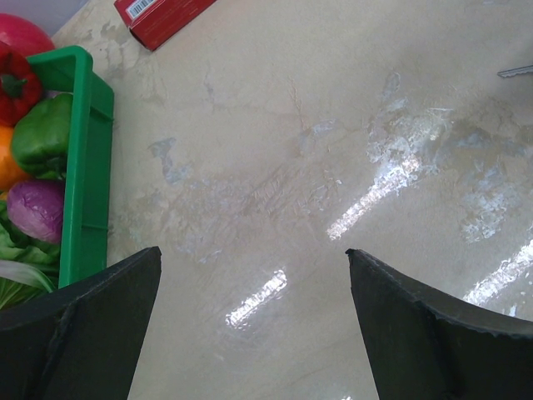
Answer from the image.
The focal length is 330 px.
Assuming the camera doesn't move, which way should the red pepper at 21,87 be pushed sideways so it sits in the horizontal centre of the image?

right

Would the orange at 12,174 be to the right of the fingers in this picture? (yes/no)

No

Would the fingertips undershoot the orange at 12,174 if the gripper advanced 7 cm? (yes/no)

Yes

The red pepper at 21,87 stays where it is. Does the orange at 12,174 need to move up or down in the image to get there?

up

